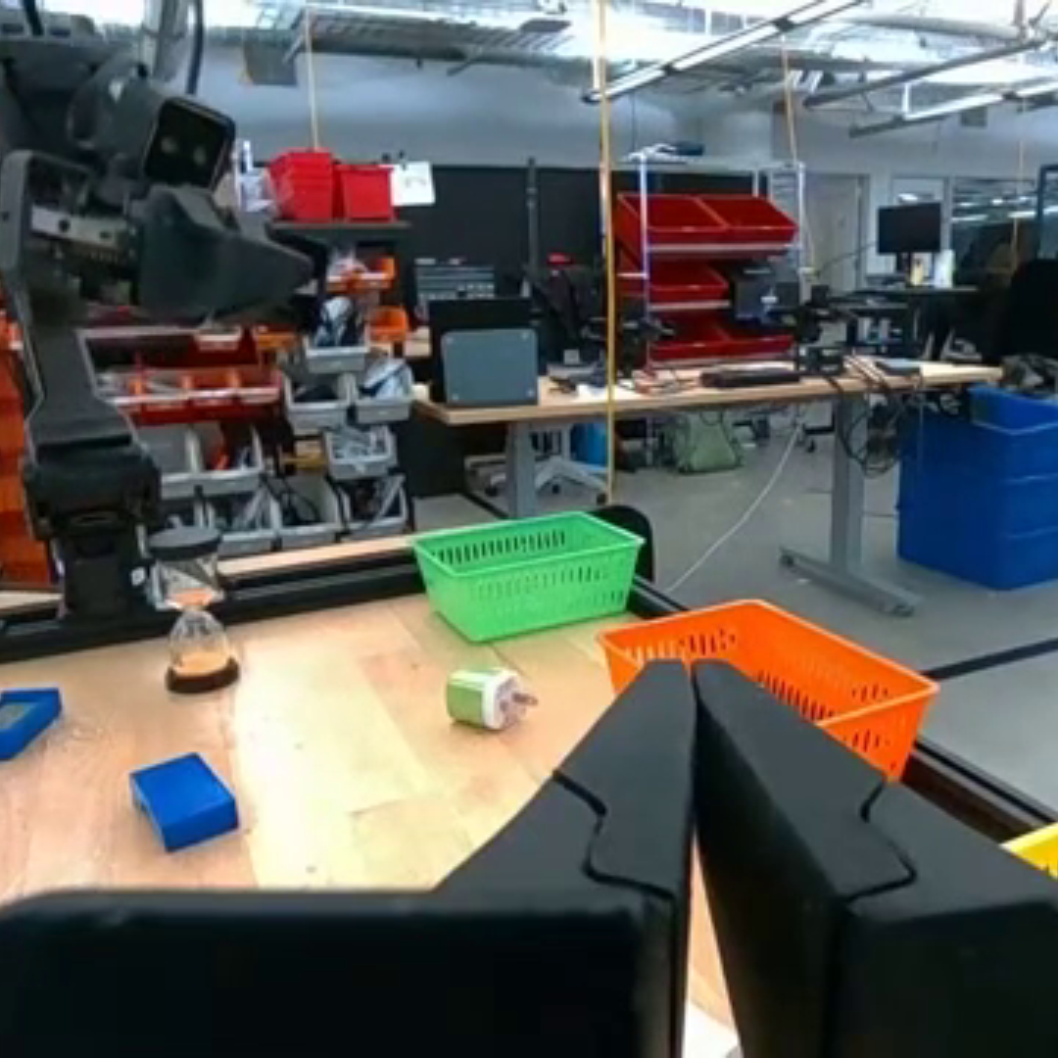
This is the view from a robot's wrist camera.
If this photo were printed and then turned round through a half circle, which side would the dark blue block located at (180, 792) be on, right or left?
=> right
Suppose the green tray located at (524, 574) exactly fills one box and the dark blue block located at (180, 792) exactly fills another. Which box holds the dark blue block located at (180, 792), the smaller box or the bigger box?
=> the smaller box
